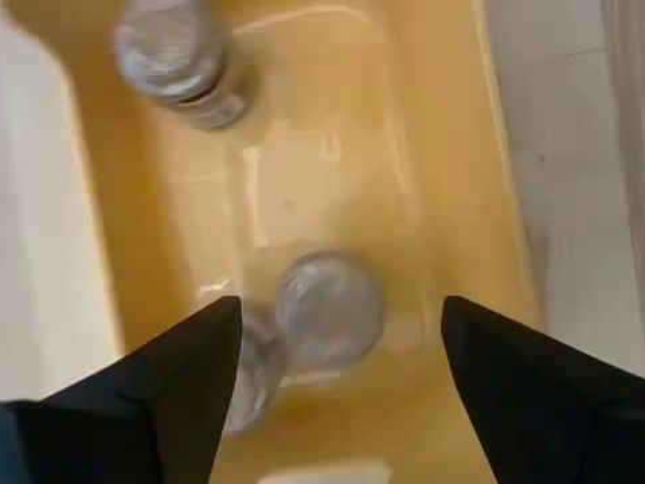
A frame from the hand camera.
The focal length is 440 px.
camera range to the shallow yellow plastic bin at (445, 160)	0.174 m
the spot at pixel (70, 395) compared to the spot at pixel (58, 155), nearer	The spot at pixel (70, 395)
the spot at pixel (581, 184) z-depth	0.190 m
